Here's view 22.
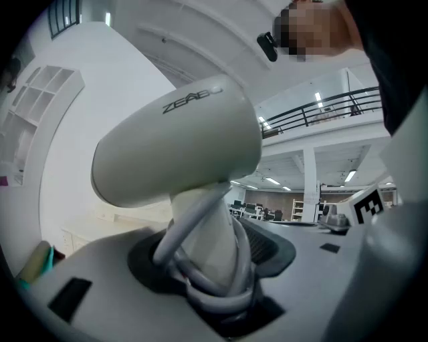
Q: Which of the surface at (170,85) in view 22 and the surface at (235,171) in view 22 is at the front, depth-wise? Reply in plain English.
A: The closer one is the surface at (235,171) in view 22.
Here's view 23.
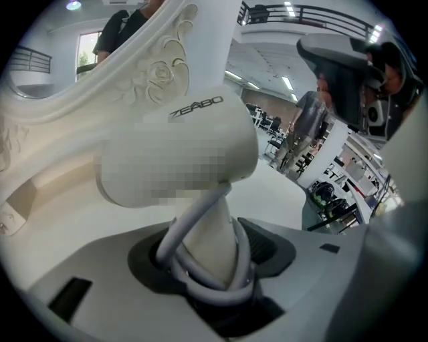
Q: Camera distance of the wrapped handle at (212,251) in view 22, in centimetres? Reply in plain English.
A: It's roughly 6.2 cm from the lens.
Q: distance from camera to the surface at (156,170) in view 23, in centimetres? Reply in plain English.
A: The surface at (156,170) in view 23 sits about 7.0 cm away.
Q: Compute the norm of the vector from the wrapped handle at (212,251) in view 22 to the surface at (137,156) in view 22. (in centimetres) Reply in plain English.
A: About 8.4 cm apart.
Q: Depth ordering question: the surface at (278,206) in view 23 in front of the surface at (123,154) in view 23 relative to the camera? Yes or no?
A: No
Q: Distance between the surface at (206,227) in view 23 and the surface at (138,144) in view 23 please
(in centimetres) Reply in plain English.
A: ~8.5 cm
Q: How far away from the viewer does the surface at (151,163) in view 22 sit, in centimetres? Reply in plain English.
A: About 6.0 cm from the camera.
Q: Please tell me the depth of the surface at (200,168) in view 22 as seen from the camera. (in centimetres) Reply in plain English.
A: The camera is 6.5 cm from the surface at (200,168) in view 22.
